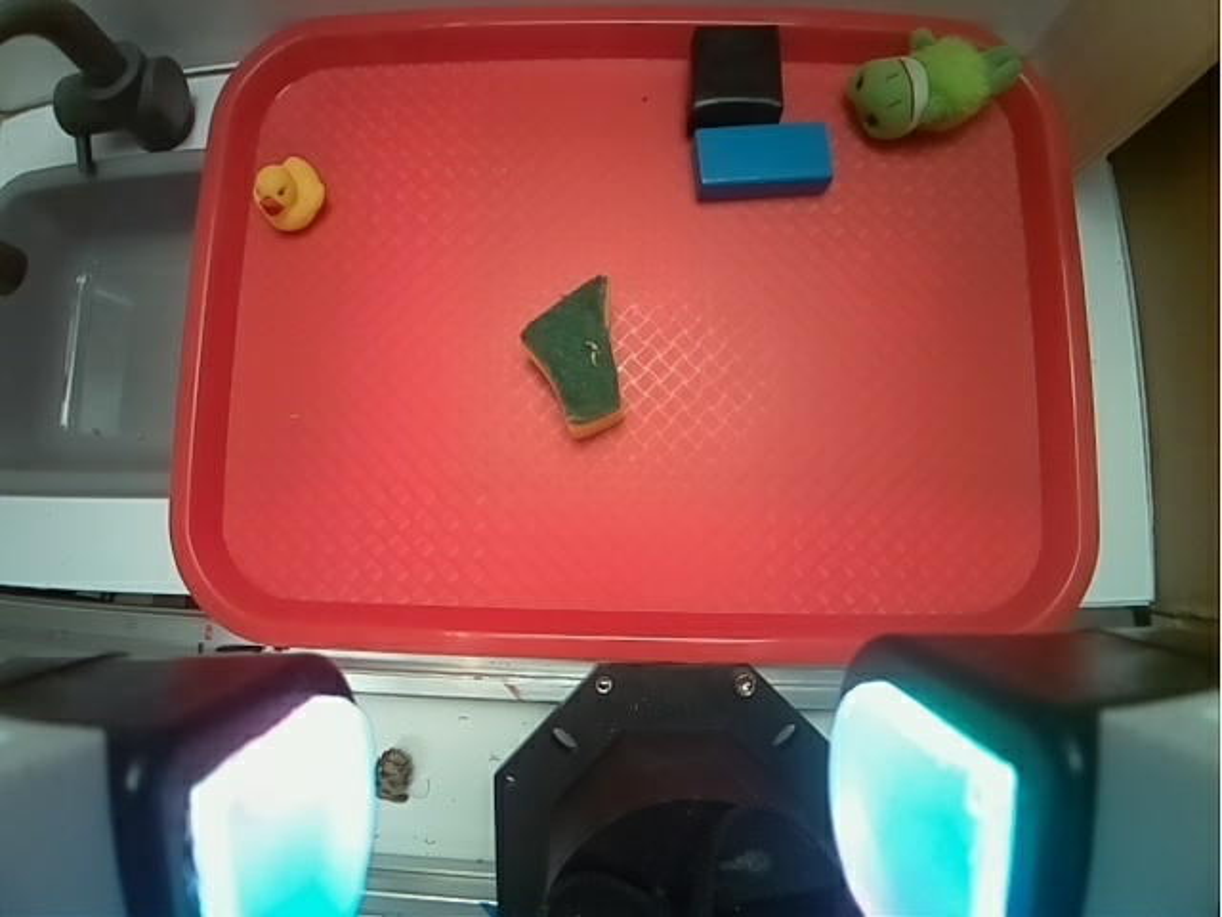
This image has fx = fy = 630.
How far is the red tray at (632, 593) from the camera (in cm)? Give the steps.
Real size: about 41.0 cm
Edges: (186, 337), (1085, 337)
Size in pixels = 1085 - 186 = 899 px
Depth = focal length * real size / size in pixels = 630 * 41.0 / 899 = 28.7 cm
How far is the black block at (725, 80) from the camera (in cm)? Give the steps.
Real size: about 4.0 cm
Edges: (692, 80), (781, 80)
Size in pixels = 781 - 692 = 89 px
Depth = focal length * real size / size in pixels = 630 * 4.0 / 89 = 28.3 cm
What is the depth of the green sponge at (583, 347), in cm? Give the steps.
Real size: about 5.4 cm
Edges: (559, 302), (621, 418)
Size in pixels = sqrt((621 - 559)^2 + (418 - 302)^2) = 132 px
Depth = focal length * real size / size in pixels = 630 * 5.4 / 132 = 25.8 cm
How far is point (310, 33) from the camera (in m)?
0.299
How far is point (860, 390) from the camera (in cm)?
28.1
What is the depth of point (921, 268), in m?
0.284
